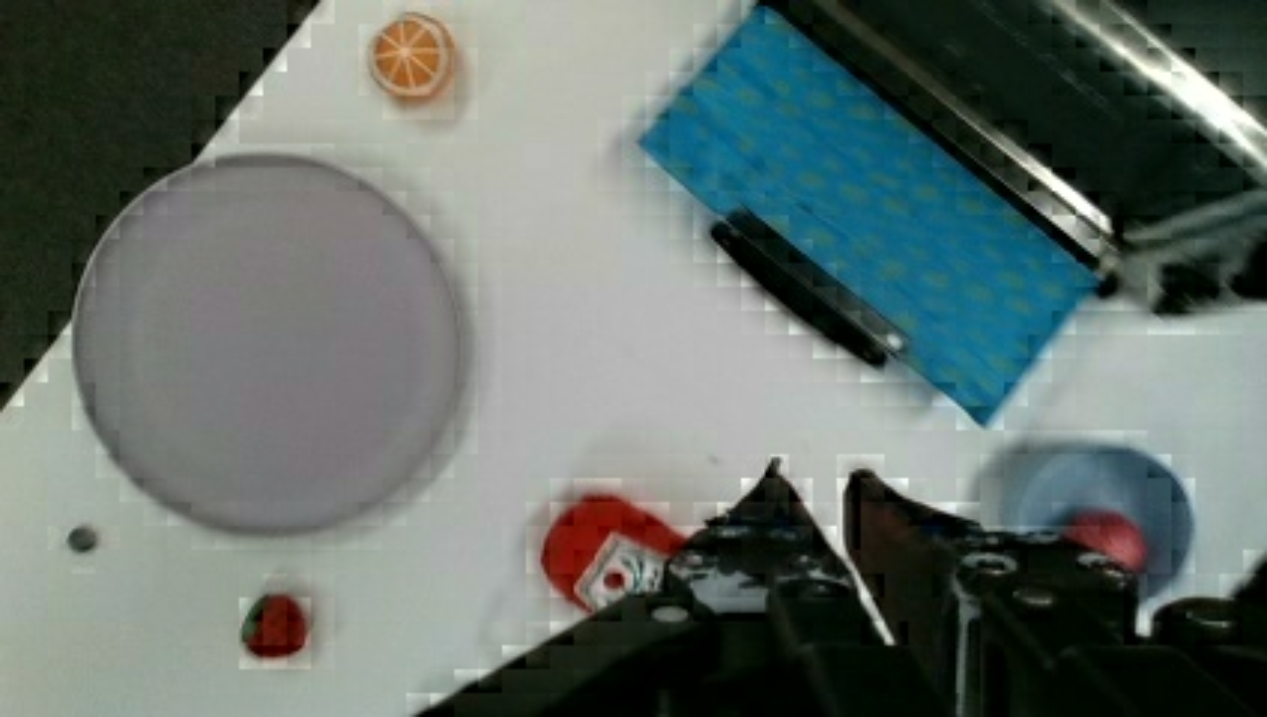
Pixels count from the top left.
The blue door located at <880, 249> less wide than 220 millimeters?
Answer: Yes
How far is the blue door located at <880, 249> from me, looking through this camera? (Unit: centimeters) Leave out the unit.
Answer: 55.5
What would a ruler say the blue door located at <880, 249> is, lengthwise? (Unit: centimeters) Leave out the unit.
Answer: 26.2
